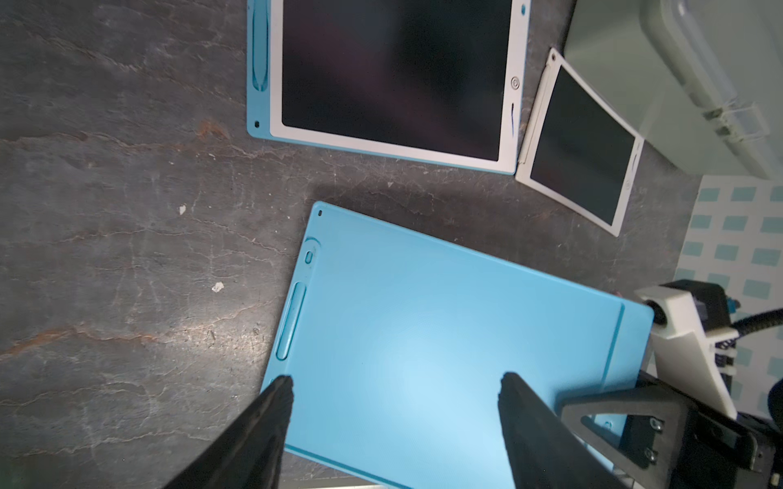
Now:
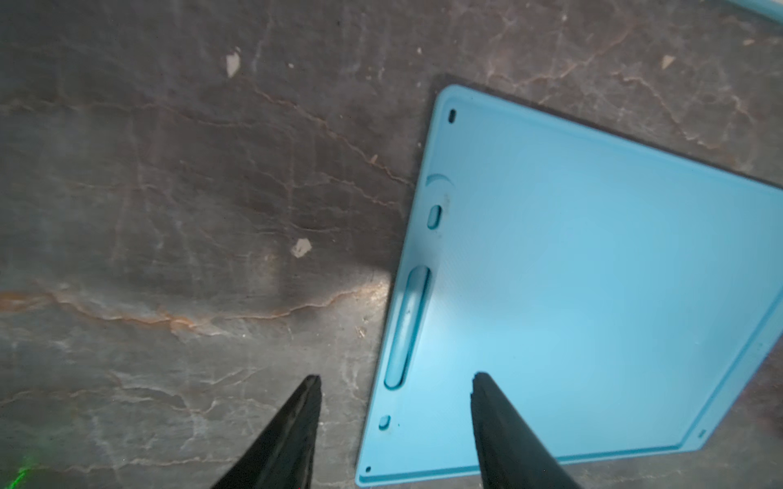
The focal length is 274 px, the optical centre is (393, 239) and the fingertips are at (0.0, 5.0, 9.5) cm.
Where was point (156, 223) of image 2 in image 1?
[139, 283]
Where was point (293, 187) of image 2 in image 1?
[212, 257]
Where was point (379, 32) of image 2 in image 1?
[250, 190]
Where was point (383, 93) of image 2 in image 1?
[254, 212]
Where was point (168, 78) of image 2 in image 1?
[151, 218]
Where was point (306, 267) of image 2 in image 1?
[221, 297]
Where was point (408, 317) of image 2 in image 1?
[292, 312]
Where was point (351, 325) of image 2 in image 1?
[249, 327]
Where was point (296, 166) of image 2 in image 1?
[214, 248]
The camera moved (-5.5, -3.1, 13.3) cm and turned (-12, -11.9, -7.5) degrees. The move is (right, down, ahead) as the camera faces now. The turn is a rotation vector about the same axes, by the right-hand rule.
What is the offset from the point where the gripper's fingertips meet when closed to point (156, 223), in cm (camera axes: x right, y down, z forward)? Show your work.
In image 1: (139, 283)
Lens distortion: small
With the camera's turn undone = (139, 283) rotated by (12, 11.9, 7.5) degrees = (229, 198)
Disparity in x = 229 - 156 = 73 px
Pixels from centre = 229 - 393 = -164 px
Depth = (focal length · move right - pixels from centre · move ahead) / disparity = (274 · (-5.5) - (-164) · 13.3) / 73 = (-1507 - (-2181.2)) / 73 = 674.2 / 73 = 9.2 cm
Right of the camera = (x - centre x) · depth / focal length = (156 - 393) · 9.2 / 274 = -8.0 cm
Down from the camera = (y - centre y) · depth / focal length = (223 - 239) · 9.2 / 274 = -0.5 cm
From the fingertips = (right, down, depth) - fingertips = (-8.0, -0.5, 9.2) - (0.0, 5.0, 9.5) = (-8.0, -5.5, -0.3) cm
If I closed now, would that point be between the fingertips? no
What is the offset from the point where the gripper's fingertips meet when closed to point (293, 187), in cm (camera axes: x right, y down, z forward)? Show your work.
In image 1: (212, 257)
Lens distortion: small
With the camera's turn undone = (212, 257) rotated by (12, 11.9, 7.5) degrees = (286, 182)
Disparity in x = 286 - 293 = -7 px, too small to triangulate
Depth ≈ 9.9 cm
Right of the camera = (x - centre x) · depth / focal length = (293 - 393) · 9.9 / 274 = -3.6 cm
Down from the camera = (y - centre y) · depth / focal length = (187 - 239) · 9.9 / 274 = -1.9 cm
From the fingertips = (right, down, depth) - fingertips = (-3.6, -1.9, 9.9) - (0.0, 5.0, 9.5) = (-3.6, -6.9, 0.4) cm
If I closed now, would that point be between the fingertips? no
